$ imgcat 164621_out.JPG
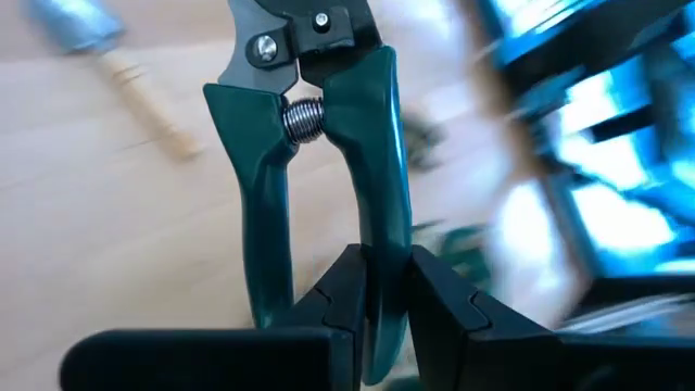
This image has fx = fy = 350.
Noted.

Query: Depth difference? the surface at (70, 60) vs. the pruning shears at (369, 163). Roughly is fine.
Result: Approximately 164mm
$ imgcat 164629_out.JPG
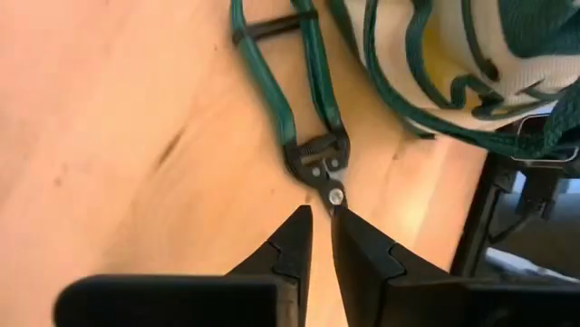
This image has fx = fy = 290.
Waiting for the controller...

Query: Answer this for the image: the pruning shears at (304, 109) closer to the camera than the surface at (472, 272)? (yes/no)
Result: Yes
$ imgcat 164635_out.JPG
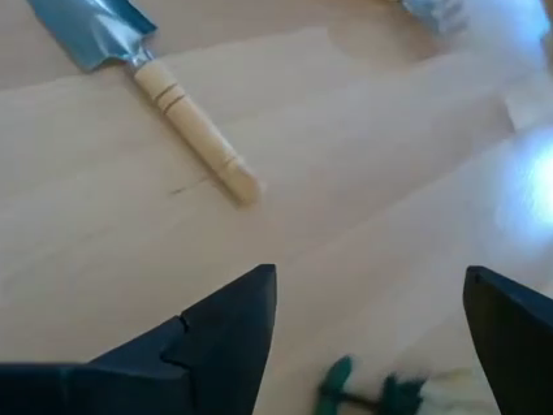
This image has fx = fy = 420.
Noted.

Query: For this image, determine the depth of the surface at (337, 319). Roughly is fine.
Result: Approximately 269mm
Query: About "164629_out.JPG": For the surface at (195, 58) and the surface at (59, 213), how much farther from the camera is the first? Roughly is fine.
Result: Approximately 26mm
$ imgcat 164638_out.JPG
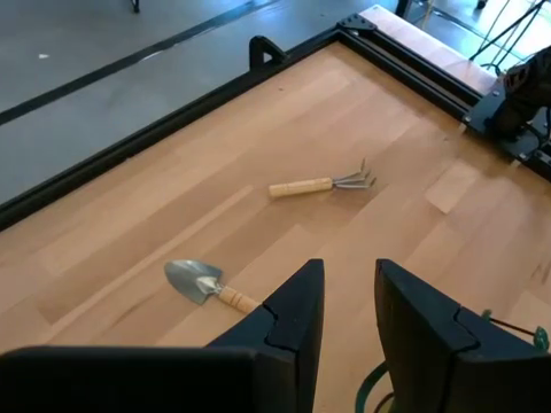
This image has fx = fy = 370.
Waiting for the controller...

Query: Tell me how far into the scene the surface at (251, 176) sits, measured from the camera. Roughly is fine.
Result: Approximately 554mm
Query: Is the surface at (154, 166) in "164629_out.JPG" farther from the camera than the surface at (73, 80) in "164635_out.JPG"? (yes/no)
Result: No
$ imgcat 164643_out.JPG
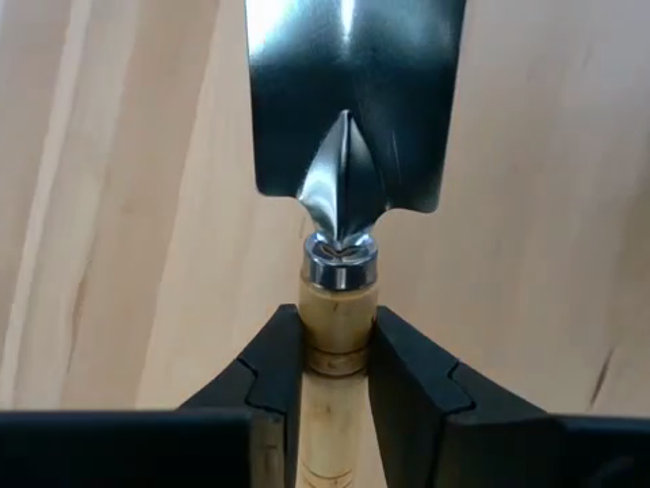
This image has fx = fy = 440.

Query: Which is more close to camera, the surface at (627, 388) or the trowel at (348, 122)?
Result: The trowel at (348, 122)
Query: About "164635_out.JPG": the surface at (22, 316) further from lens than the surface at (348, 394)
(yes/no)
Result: No
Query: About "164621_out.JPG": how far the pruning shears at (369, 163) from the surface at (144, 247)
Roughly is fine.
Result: Approximately 231mm
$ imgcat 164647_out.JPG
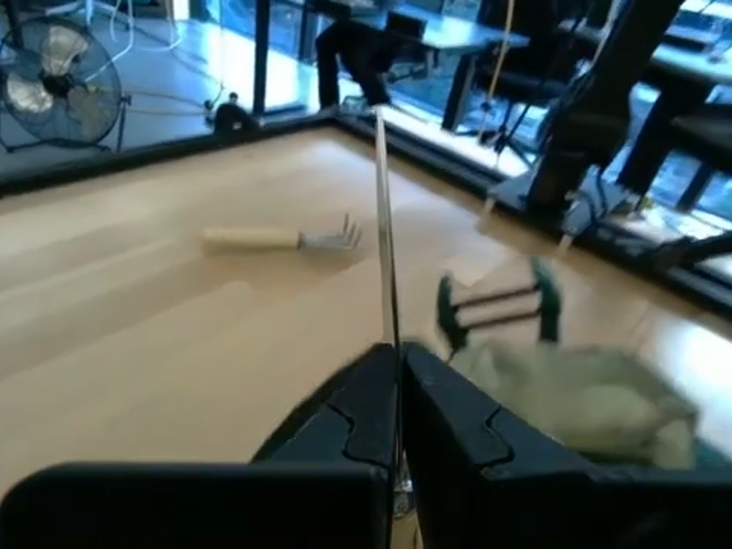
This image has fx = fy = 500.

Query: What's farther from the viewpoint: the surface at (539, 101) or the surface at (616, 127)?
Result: The surface at (539, 101)
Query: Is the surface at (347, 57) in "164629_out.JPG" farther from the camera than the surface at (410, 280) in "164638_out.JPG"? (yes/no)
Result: Yes
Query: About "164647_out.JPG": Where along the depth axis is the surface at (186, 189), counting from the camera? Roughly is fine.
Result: Approximately 564mm
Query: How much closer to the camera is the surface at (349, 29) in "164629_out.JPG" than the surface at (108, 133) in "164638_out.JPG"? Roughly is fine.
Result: 1548mm
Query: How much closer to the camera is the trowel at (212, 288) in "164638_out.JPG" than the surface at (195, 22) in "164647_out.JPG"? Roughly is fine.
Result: 4350mm
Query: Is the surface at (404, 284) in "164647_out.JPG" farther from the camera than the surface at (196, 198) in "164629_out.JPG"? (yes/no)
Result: Yes
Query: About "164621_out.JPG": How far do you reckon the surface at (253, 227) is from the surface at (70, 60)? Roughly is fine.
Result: Approximately 263mm
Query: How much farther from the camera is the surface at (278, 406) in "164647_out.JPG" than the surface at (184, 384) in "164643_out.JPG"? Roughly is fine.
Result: 95mm
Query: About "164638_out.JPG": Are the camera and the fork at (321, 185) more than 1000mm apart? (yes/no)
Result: No
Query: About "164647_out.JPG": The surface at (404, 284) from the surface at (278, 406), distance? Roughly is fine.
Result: Approximately 195mm
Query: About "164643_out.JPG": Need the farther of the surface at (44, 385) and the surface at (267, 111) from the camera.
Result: The surface at (44, 385)
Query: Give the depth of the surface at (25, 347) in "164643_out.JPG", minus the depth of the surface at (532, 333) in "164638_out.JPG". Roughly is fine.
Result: -180mm
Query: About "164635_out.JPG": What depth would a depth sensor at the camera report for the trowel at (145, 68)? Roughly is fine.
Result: Approximately 241mm
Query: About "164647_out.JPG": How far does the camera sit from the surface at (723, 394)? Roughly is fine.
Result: Approximately 440mm
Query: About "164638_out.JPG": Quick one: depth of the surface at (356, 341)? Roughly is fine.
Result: Approximately 431mm
